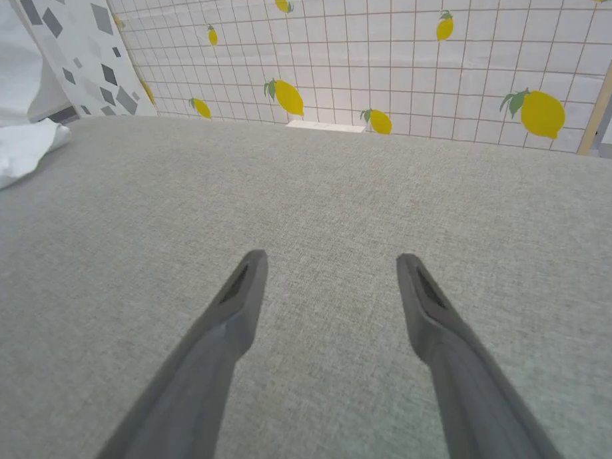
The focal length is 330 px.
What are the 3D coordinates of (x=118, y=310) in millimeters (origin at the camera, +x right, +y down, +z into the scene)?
(-95, 41, 169)

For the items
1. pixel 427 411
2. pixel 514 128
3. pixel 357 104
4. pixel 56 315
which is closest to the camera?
pixel 427 411

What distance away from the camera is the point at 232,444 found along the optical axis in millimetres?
113

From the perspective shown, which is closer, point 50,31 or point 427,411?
point 427,411

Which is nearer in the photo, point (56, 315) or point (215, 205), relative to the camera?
point (56, 315)

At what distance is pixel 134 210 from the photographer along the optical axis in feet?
0.797

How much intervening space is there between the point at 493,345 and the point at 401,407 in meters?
0.043

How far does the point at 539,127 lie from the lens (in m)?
0.643

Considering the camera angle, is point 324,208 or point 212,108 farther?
point 212,108

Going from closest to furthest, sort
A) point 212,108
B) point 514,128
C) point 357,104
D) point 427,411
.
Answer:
point 427,411, point 514,128, point 357,104, point 212,108

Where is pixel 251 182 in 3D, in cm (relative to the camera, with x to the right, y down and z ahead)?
(-4.1, -3.6, 25.3)

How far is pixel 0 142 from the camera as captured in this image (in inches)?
13.04

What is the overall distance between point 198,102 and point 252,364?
1.101 metres

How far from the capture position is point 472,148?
255 mm

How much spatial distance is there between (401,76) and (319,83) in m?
0.211

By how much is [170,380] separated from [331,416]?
0.068 m

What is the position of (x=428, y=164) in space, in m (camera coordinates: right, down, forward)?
(0.092, -0.048, 0.242)

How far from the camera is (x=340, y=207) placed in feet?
0.686

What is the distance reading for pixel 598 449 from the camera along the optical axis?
92 millimetres

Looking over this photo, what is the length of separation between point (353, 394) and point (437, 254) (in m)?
0.083

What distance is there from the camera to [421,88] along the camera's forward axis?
71.6 cm

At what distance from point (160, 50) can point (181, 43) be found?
0.101 meters

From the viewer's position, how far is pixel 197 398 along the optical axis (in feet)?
0.227
